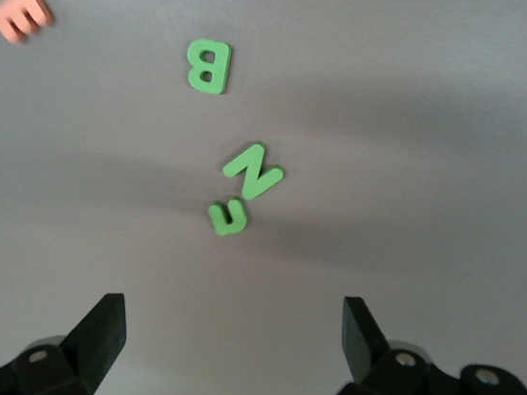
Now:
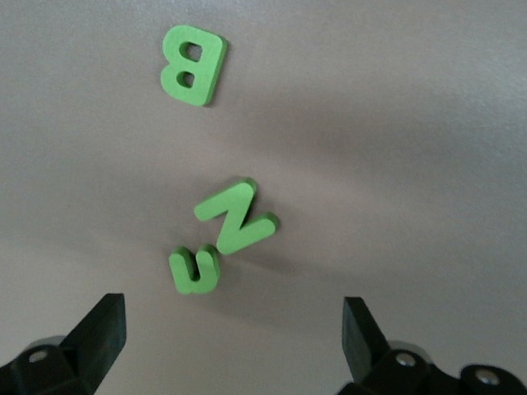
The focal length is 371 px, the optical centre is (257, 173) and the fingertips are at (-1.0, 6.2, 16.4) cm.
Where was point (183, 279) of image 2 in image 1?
[221, 223]
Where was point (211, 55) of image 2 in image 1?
[221, 57]
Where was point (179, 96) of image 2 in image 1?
[202, 89]
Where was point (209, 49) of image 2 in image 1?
[220, 53]
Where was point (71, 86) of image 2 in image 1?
[122, 93]
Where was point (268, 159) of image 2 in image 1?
[271, 126]
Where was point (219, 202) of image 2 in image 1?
[240, 161]
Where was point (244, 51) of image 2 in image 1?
[244, 51]
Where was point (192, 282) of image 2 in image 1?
[228, 225]
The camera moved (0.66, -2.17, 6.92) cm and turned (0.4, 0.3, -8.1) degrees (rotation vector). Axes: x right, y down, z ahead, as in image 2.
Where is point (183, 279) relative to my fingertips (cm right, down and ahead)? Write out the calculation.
In image 1: (221, 223)
Lens distortion: small
Corrected for the turn = (221, 223) rotated by (-0.4, -0.3, 8.1) degrees = (212, 220)
Shift in y = 220 - 279 = -59 px
Pixels from centre = 220 - 173 = 47 px
Depth = (focal length · move down - pixels from centre · move ahead) / shift = (371 · (-2.17) - 47 · 6.92) / (-59) = (-805.07 - 325.24) / (-59) = -1130.31 / (-59) = 19.2 cm
Right of the camera = (x - centre x) · depth / focal length = (183 - 257) · 19.2 / 371 = -3.8 cm
Down from the camera = (y - centre y) · depth / focal length = (279 - 173) · 19.2 / 371 = 5.5 cm
Offset = (right, down, depth) - fingertips = (-3.8, 5.5, 19.2) - (-1.0, 6.2, 16.4) = (-2.8, -0.7, 2.8) cm
Between the fingers? no
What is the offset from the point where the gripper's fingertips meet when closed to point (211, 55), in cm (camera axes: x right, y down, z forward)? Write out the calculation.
In image 1: (221, 57)
Lens distortion: small
Corrected for the turn = (221, 57) rotated by (-0.4, -0.3, 8.1) degrees = (236, 56)
Shift in x = 236 - 211 = 25 px
Pixels from centre = 236 - 257 = -21 px
Depth = (focal length · move right - pixels from centre · move ahead) / shift = (371 · 0.66 - (-21) · 6.92) / 25 = (244.86 - (-145.32)) / 25 = 390.18 / 25 = 15.6 cm
Right of the camera = (x - centre x) · depth / focal length = (211 - 257) · 15.6 / 371 = -1.9 cm
Down from the camera = (y - centre y) · depth / focal length = (55 - 173) · 15.6 / 371 = -5.0 cm
Offset = (right, down, depth) - fingertips = (-1.9, -5.0, 15.6) - (-1.0, 6.2, 16.4) = (-0.9, -11.2, -0.8) cm
Between the fingers? no
